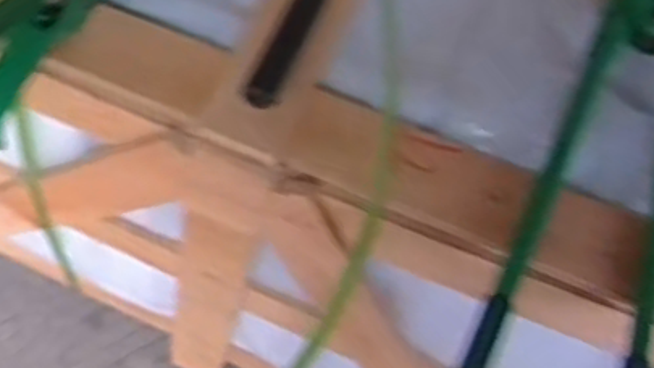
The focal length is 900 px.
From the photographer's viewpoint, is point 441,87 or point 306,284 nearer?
point 441,87

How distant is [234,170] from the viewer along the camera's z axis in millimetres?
817

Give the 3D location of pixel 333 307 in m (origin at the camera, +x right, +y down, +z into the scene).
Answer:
(0.006, 0.137, 1.023)

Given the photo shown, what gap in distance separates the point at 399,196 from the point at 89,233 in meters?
0.480

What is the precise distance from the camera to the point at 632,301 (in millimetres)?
805

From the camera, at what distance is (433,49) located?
88.0 centimetres

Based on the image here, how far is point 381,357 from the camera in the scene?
1096 mm

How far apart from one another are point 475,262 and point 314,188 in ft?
0.525

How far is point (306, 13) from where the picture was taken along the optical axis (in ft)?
2.728

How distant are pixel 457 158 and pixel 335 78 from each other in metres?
0.132

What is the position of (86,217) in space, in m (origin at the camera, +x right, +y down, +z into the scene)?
(-0.292, 0.041, 1.075)

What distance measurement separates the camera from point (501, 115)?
2.857ft

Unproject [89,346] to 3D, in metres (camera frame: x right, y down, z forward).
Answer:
(-0.403, 0.276, 1.507)

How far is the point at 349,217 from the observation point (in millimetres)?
830

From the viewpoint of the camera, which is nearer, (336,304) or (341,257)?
(341,257)

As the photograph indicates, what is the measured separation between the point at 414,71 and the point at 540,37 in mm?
145

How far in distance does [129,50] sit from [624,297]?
1.567 ft

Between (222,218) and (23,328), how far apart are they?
761 mm

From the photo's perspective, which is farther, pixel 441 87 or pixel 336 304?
pixel 336 304

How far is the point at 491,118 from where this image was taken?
2.849 feet

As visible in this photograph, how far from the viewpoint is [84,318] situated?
152.5 cm
